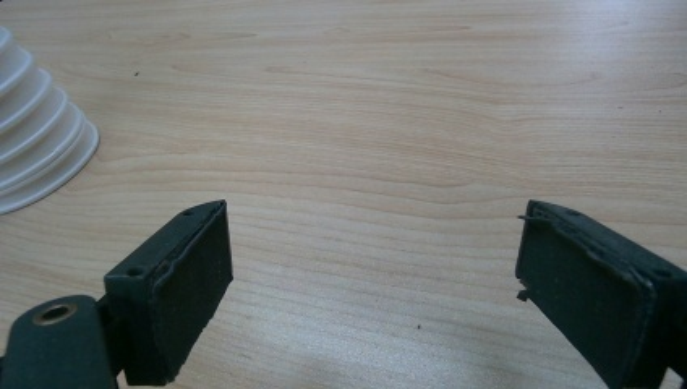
Query: From the camera, how far is the spot at (559,192), in centimetres?
Result: About 15.3 cm
Query: Which is nearer to us in this shot, the spot at (681,125) or the spot at (182,258)?
Result: The spot at (182,258)
Query: Tell me the distance between the camera and the spot at (130,245). In centimetres, please.
Result: About 17.3 cm
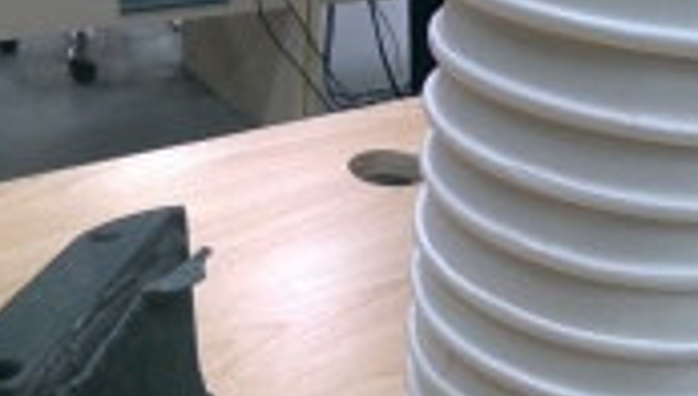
Query: From the camera, how far is the spot at (514,131), in centimetres?
Result: About 15.1 cm
Query: Which is nearer to us in this shot, the spot at (389,381) or the spot at (147,200)?
Result: The spot at (389,381)
Query: Tell me the distance between the camera and the spot at (457,62). In centimetres, please.
Result: About 15.6 cm
